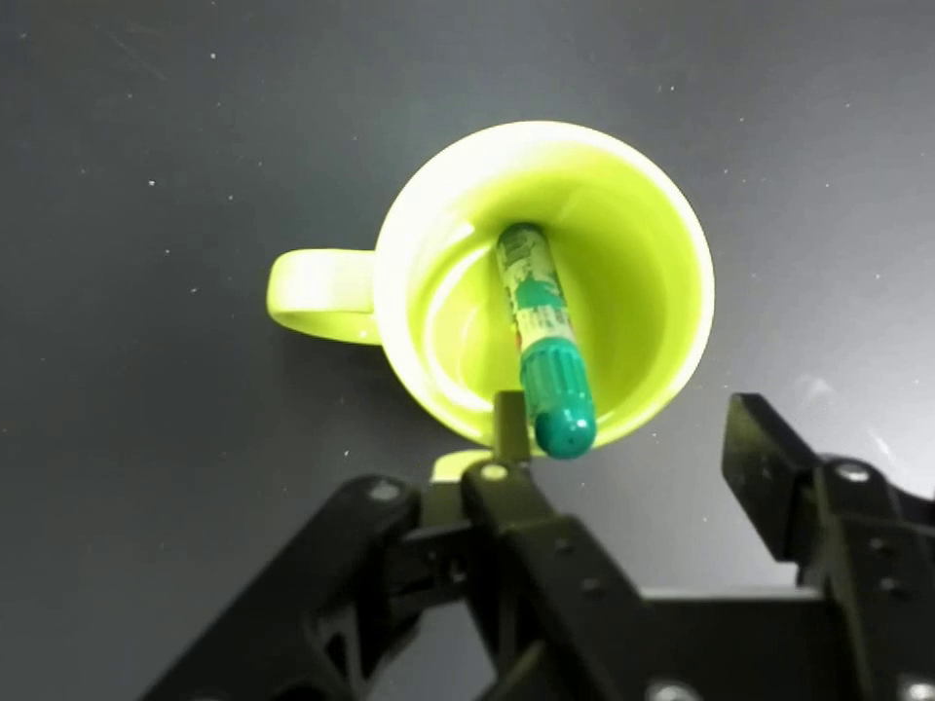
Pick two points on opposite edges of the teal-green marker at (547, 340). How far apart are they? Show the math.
Real size ~ 1.5 cm
Opposite edges: (518, 346), (574, 335)
Size in the image = sqrt((574 - 518)**2 + (346 - 335)**2) = 57 px
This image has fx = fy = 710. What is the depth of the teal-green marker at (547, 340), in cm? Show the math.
Depth = focal length * real size / size in the image = 710 * 1.5 / 57 = 18.7 cm
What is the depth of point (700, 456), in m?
0.27
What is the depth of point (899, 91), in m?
0.29
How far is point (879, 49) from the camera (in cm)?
29.4
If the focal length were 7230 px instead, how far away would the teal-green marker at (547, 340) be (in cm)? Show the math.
Depth = focal length * real size / size in the image = 7230 * 1.5 / 57 = 190.3 cm
